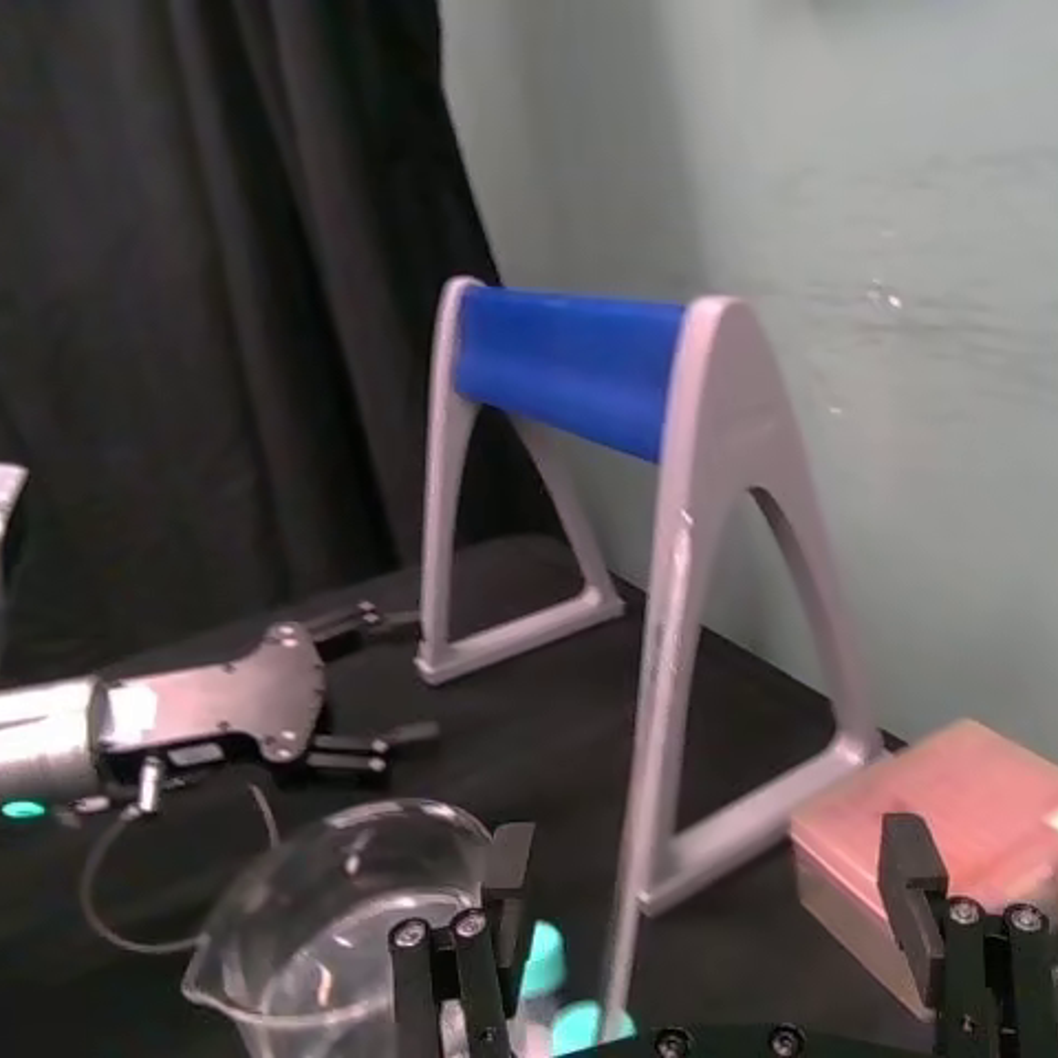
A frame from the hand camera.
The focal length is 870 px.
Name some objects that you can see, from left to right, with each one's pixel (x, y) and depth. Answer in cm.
- glass beaker: [294, 953], 29.9 cm
- white and blue stand: [695, 391], 34.7 cm

